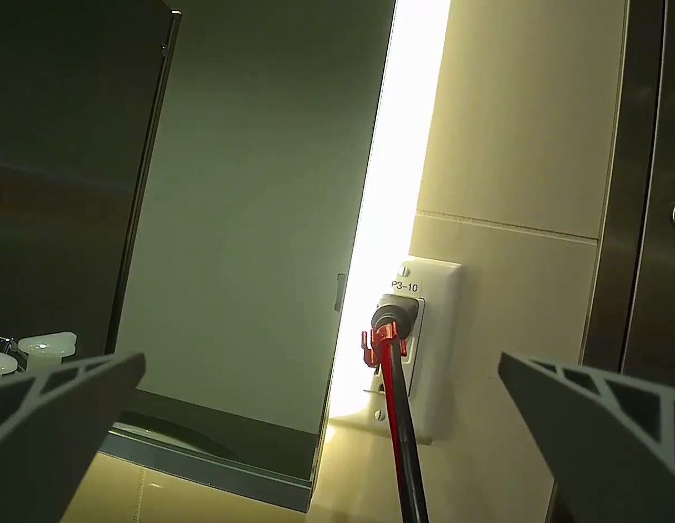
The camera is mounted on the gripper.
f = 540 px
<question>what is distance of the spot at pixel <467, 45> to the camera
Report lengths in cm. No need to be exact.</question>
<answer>36</answer>
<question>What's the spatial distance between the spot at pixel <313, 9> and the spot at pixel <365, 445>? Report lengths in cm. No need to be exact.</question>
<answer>29</answer>
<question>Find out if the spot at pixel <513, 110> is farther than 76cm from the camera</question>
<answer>no</answer>
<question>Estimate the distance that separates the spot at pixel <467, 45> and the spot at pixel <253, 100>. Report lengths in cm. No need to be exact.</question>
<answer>15</answer>
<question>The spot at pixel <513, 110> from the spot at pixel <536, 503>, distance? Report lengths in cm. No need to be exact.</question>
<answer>26</answer>
